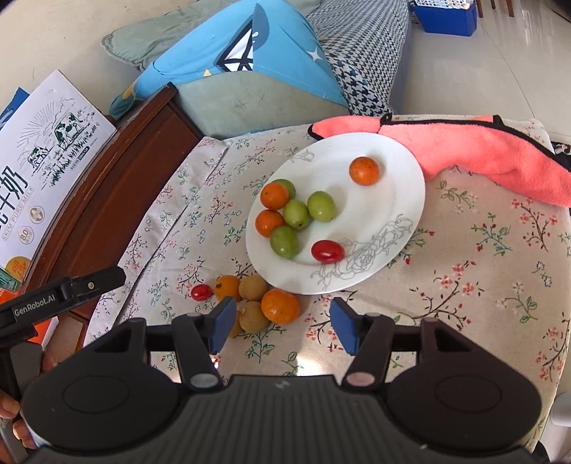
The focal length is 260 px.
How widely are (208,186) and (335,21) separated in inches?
27.54

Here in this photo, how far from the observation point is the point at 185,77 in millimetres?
408

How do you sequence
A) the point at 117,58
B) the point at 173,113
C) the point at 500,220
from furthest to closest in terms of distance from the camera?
the point at 117,58 > the point at 173,113 > the point at 500,220

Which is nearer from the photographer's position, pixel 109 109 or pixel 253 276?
pixel 253 276

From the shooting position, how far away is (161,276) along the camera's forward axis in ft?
1.234

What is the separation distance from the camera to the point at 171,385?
0.052 meters

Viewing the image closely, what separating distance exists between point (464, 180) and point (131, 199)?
504 millimetres

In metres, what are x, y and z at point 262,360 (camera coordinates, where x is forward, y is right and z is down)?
(0.226, -0.018, 0.110)

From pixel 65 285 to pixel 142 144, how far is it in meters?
0.371

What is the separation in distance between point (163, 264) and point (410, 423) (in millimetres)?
414

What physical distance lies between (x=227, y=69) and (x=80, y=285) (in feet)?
1.253

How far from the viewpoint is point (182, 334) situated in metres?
0.078

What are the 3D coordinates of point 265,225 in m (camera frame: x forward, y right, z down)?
(0.279, -0.016, -0.015)

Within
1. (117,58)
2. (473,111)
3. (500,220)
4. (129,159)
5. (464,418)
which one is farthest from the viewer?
(473,111)

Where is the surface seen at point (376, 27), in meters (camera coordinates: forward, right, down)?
(0.574, 0.288, -0.646)

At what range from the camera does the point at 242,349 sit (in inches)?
9.53

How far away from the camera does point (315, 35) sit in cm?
31.1

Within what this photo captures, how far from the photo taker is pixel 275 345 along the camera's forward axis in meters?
0.229

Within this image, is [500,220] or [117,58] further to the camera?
[117,58]

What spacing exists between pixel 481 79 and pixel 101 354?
49.96 inches

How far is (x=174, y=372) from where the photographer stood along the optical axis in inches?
10.51

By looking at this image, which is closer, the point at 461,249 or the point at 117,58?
the point at 461,249

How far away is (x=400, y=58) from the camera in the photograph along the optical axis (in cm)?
72.7
